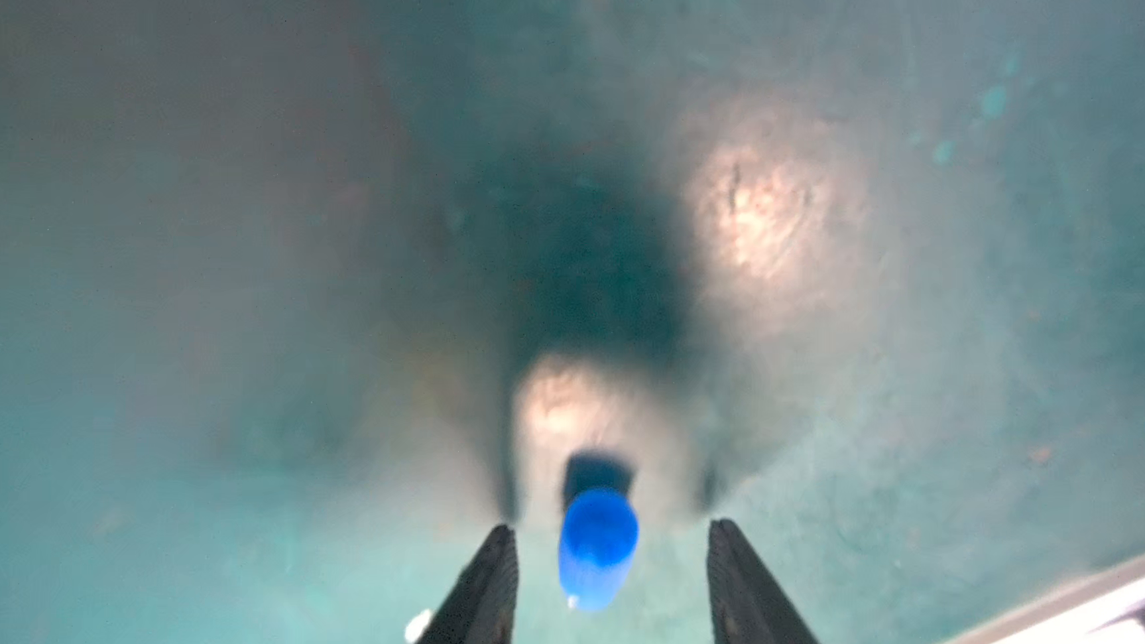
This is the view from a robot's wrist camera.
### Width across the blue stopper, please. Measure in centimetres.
1.5 centimeters

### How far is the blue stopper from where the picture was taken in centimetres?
9.2 centimeters

